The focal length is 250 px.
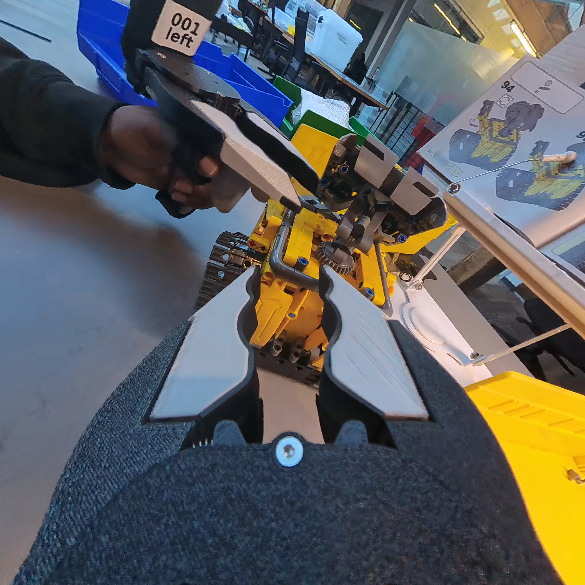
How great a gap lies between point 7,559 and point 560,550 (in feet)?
1.369

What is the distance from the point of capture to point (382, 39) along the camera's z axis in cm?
493.1

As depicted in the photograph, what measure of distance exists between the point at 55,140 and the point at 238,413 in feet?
0.990

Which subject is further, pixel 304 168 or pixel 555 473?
pixel 555 473

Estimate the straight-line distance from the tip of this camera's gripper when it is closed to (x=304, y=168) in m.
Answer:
0.107

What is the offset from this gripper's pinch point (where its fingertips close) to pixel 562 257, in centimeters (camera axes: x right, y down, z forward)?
(23.7, -1.7, 6.3)

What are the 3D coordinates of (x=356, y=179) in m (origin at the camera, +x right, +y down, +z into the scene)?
(0.042, -0.073, 0.159)

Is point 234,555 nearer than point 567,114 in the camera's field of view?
Yes

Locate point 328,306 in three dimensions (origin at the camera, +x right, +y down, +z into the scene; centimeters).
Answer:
(1.5, 0.6, 10.5)

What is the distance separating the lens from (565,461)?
12.39 inches

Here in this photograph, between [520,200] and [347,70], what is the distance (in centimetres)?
618.2

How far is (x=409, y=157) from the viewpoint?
4622 millimetres

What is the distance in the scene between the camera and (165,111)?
163 mm

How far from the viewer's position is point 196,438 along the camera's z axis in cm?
6.0

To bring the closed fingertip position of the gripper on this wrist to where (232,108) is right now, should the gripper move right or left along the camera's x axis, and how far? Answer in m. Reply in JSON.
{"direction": "left", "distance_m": 0.049}

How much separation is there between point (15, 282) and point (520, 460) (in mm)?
518

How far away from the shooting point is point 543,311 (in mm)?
1573

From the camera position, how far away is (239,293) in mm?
108

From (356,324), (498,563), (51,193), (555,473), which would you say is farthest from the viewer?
(555,473)

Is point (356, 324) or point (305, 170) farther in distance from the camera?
point (305, 170)

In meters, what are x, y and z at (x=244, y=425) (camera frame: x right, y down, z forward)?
(-0.035, 0.098, 0.181)

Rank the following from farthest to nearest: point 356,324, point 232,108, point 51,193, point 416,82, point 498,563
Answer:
1. point 416,82
2. point 51,193
3. point 232,108
4. point 356,324
5. point 498,563

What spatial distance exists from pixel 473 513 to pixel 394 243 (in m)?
0.159

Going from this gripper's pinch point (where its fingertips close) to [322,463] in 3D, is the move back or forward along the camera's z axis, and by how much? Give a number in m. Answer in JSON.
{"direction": "back", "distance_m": 0.103}

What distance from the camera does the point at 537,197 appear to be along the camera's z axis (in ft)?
0.772

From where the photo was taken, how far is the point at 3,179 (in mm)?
228

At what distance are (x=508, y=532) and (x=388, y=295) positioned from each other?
0.131 metres
